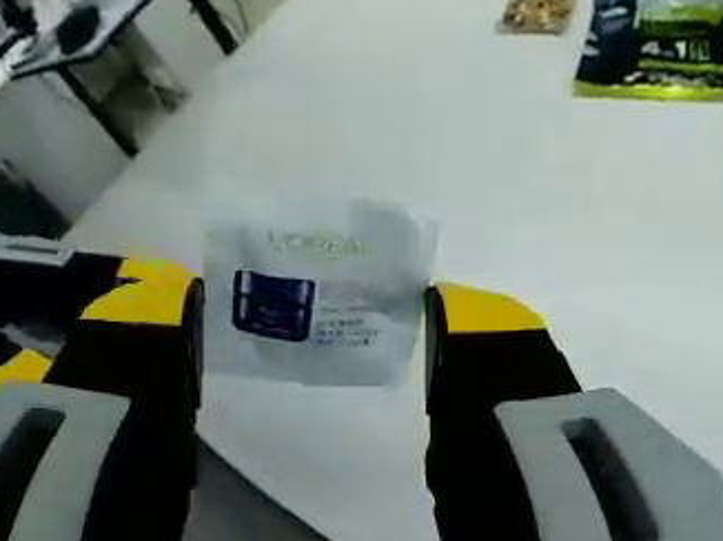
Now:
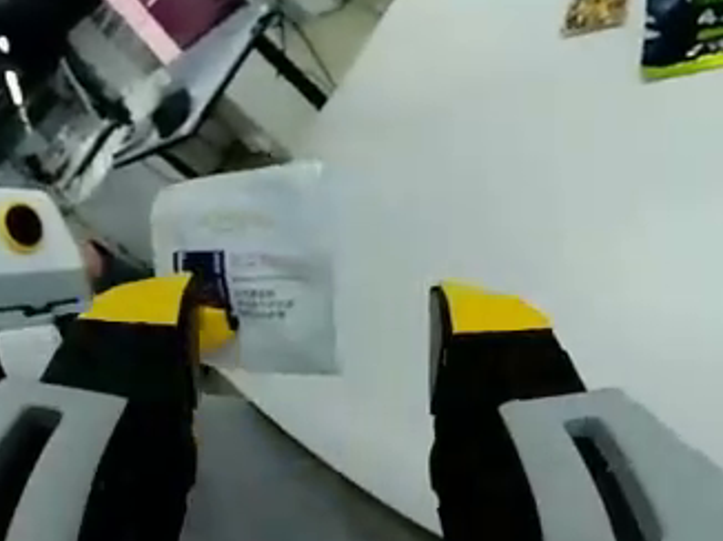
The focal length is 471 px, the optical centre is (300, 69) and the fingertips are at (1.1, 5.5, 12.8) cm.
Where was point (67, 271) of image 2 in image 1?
out of view
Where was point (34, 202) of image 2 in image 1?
out of view
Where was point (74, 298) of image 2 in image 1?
out of view
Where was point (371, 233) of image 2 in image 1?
[261, 190]
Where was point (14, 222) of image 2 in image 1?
out of view
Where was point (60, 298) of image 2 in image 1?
out of view
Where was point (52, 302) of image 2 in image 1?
out of view
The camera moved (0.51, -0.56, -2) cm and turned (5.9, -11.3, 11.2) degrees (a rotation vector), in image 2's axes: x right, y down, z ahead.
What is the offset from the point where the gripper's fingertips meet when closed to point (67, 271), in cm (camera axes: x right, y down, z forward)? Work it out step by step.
In image 1: out of view, so can't triangulate
Depth ≈ 19.9 cm
Right of the camera ≈ -11.7 cm
Down from the camera ≈ 10.1 cm
Offset = (right, down, depth) - fingertips = (-11.7, 10.1, 19.9) - (1.1, 5.5, 12.8) = (-12.8, 4.6, 7.1) cm
Is that point where the fingertips would close? no
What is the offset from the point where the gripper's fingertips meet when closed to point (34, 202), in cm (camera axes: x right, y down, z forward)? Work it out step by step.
In image 1: out of view, so can't triangulate
Depth ≈ 20.4 cm
Right of the camera ≈ -13.5 cm
Down from the camera ≈ 6.8 cm
Offset = (right, down, depth) - fingertips = (-13.5, 6.8, 20.4) - (1.1, 5.5, 12.8) = (-14.6, 1.3, 7.6) cm
Is that point where the fingertips would close? no
